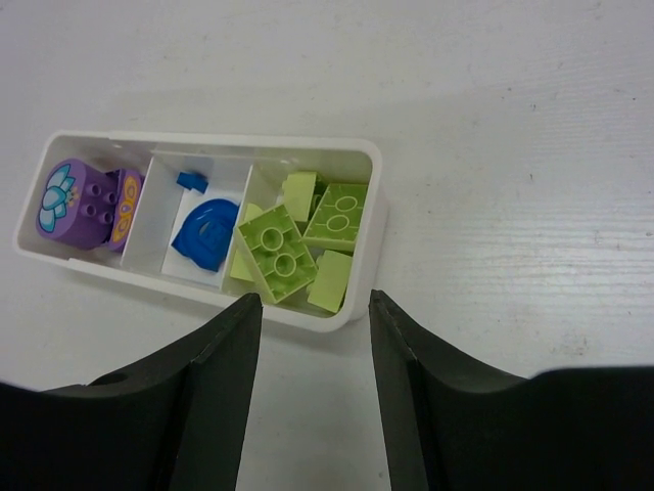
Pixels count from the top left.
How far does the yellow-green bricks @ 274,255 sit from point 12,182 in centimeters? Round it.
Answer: Close to 36 centimetres.
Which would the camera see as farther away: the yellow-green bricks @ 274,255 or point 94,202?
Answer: Point 94,202, I'd say.
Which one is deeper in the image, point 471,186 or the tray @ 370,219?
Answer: Point 471,186, by depth.
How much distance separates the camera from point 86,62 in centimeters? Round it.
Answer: It's roughly 42 centimetres from the lens.
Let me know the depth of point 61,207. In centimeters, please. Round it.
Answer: Maybe 29 centimetres.
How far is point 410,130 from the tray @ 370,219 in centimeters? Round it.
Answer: It's about 10 centimetres.
